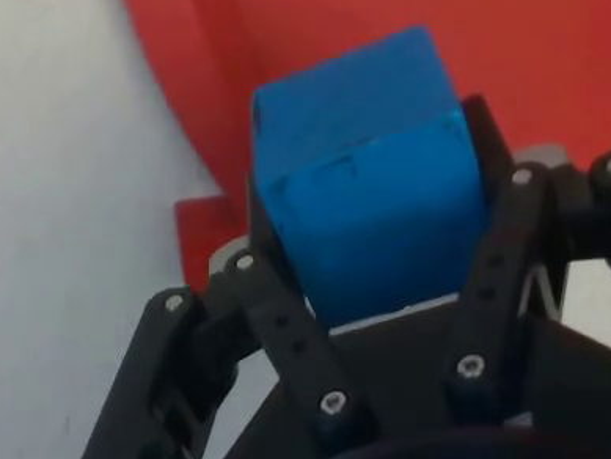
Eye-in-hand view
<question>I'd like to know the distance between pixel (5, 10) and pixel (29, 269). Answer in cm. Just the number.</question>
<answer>11.6</answer>
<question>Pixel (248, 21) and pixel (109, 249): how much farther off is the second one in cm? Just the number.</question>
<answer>5.5</answer>
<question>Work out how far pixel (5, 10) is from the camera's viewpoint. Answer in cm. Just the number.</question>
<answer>36.1</answer>
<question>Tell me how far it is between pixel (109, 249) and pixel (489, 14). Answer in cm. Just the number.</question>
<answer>18.4</answer>
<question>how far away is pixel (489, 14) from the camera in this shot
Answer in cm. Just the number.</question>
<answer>37.4</answer>
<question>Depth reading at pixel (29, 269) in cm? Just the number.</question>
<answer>42.0</answer>
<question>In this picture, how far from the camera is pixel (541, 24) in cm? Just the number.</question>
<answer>37.8</answer>
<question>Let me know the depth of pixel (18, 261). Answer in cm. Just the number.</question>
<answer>41.7</answer>
